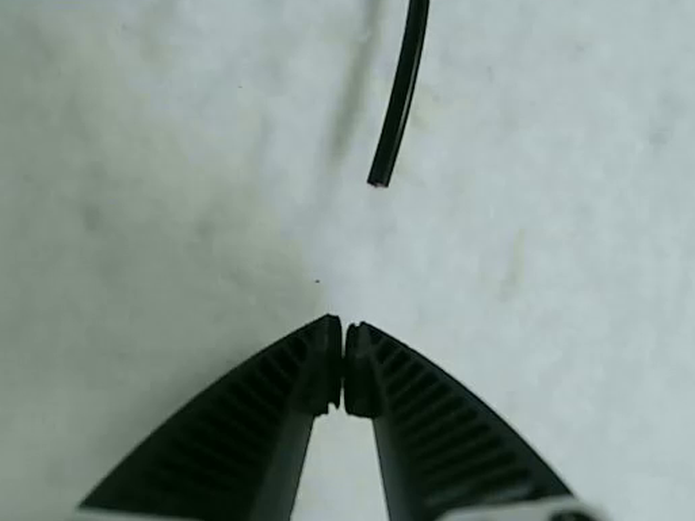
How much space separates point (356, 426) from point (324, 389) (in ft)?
0.12

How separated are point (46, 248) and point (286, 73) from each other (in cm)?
6.9

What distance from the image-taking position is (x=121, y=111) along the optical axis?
14.6 centimetres

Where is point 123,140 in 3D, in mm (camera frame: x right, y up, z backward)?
(-52, 28, -146)

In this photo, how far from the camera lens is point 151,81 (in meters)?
0.15

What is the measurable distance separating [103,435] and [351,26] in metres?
0.11

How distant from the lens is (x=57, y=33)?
145 mm

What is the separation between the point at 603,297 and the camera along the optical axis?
0.16m

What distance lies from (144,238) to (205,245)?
14 millimetres

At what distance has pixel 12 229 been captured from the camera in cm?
14.4

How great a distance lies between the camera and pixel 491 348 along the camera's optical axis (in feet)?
0.50

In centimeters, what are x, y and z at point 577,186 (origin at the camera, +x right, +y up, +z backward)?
(5.9, 1.9, -15.7)

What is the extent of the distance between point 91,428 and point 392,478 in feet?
0.27

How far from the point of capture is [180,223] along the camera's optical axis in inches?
5.77

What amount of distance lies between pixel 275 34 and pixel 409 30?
1.32 inches

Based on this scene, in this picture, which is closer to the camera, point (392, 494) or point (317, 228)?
point (392, 494)

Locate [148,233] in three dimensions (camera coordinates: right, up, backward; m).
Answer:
(-0.047, 0.006, -0.146)

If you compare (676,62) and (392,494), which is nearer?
(392,494)

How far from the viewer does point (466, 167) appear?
15.3cm

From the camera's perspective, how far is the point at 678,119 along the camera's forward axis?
0.16m
